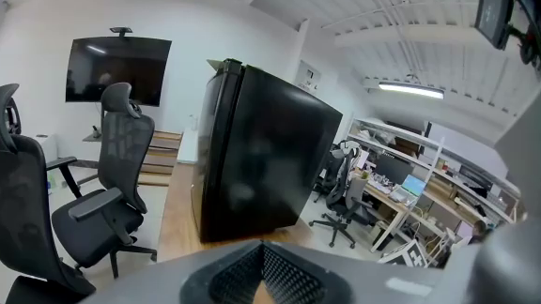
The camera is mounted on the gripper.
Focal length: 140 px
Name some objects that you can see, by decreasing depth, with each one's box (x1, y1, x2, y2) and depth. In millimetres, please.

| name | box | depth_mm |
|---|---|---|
| black mesh office chair | [309, 150, 372, 249] | 1427 |
| wooden desk | [158, 163, 314, 262] | 388 |
| black mini fridge | [192, 60, 342, 242] | 326 |

